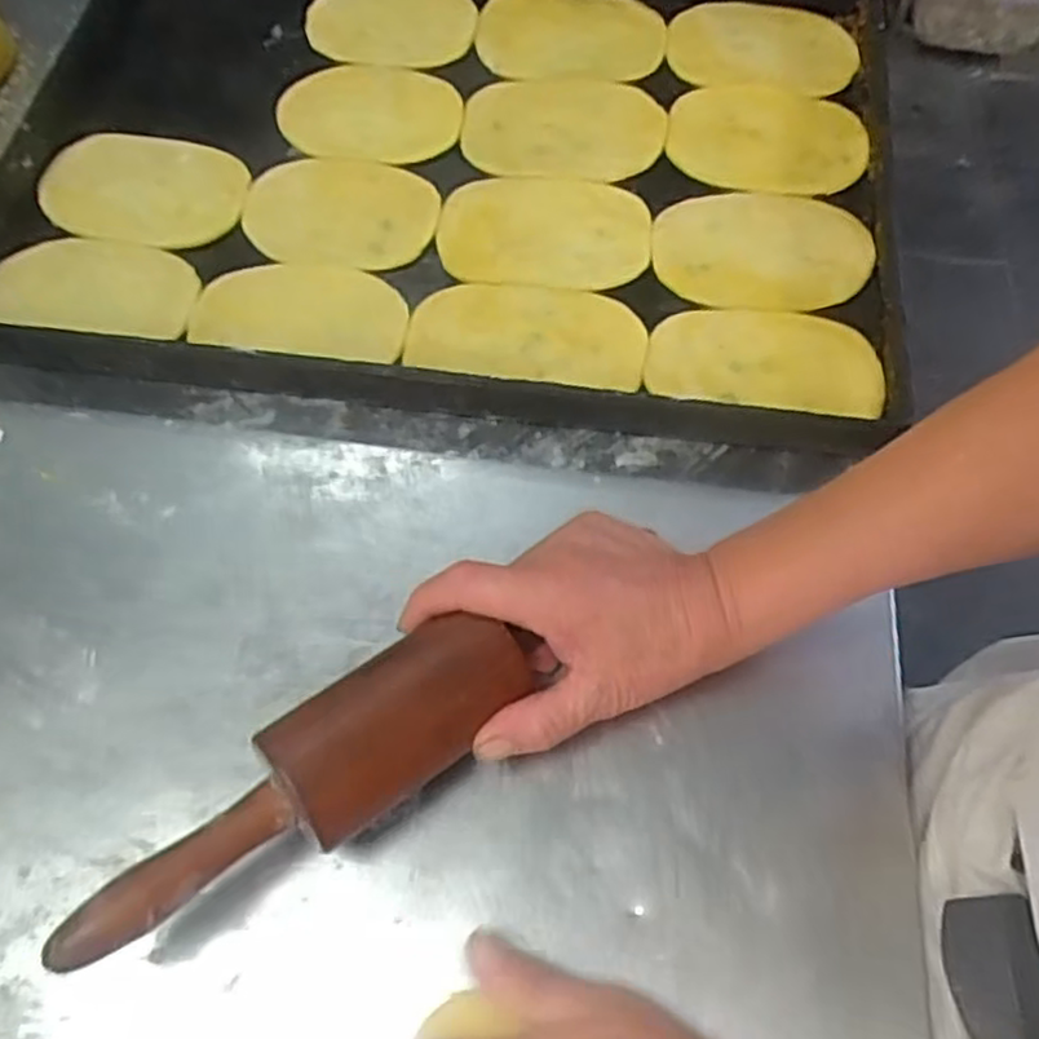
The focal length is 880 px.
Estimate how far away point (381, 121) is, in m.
0.636
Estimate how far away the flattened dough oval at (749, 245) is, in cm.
59.2
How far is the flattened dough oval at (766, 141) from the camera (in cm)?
63.3
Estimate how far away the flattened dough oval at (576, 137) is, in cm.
64.2
